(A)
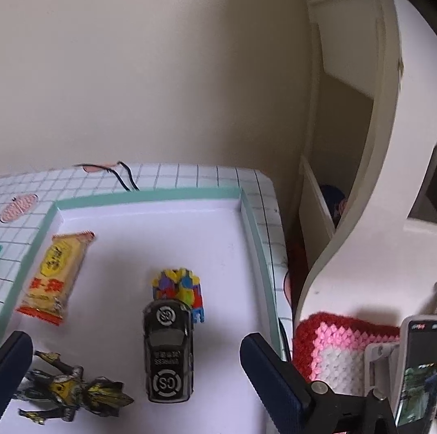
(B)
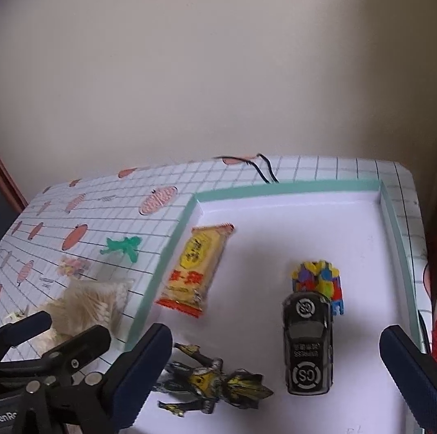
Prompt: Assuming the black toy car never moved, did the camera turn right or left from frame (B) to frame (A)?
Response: right

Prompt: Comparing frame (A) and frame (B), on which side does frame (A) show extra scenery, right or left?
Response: right

